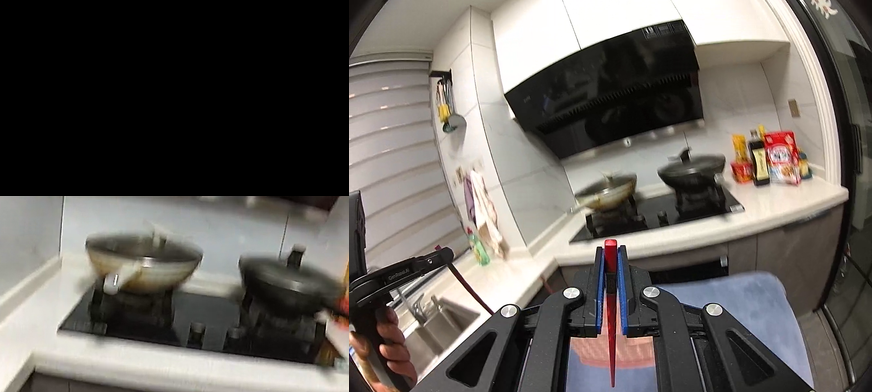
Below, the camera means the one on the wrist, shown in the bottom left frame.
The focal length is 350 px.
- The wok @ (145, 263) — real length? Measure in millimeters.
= 288
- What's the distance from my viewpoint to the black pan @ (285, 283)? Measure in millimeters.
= 846
